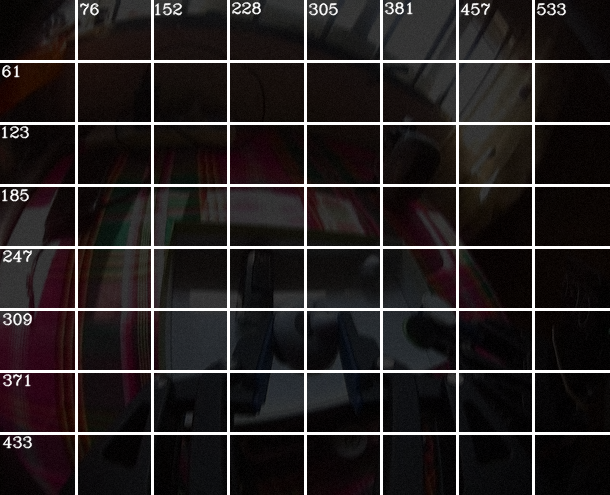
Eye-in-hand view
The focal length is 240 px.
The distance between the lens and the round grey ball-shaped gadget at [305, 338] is 0.11 metres.
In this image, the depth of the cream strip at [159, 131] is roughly 0.26 metres.
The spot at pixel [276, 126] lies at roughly 0.45 metres from the camera.
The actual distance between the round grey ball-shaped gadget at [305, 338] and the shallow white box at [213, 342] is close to 0.08 metres.
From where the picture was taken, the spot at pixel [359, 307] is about 0.22 metres away.
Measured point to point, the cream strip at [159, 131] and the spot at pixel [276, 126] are 0.27 metres apart.
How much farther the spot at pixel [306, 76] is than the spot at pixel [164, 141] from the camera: 0.10 metres.
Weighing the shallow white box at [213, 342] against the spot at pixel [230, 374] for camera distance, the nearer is the spot at pixel [230, 374].
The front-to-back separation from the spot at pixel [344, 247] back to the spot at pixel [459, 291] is 0.07 metres.
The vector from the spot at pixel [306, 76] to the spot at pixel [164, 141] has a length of 0.31 metres.
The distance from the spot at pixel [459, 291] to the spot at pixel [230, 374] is 0.36 metres.
